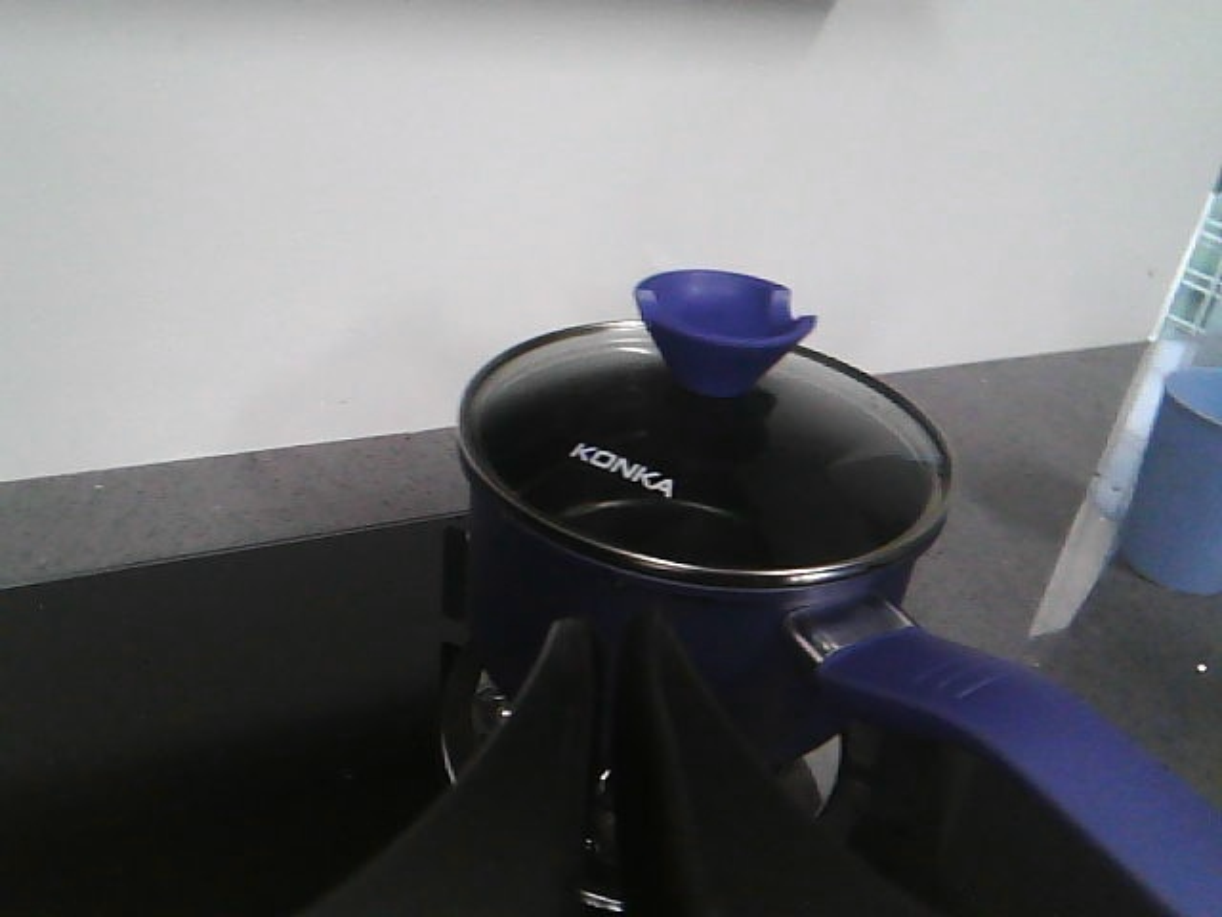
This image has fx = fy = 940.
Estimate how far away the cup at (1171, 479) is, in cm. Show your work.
True size: about 11.5 cm
Opposite edges: (1171, 373), (1171, 587)
Size in pixels = 587 - 373 = 214 px
Distance = focal length * true size / size in pixels = 940 * 11.5 / 214 = 50.5 cm
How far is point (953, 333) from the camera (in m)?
0.725
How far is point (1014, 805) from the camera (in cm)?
19.5
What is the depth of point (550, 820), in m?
0.071
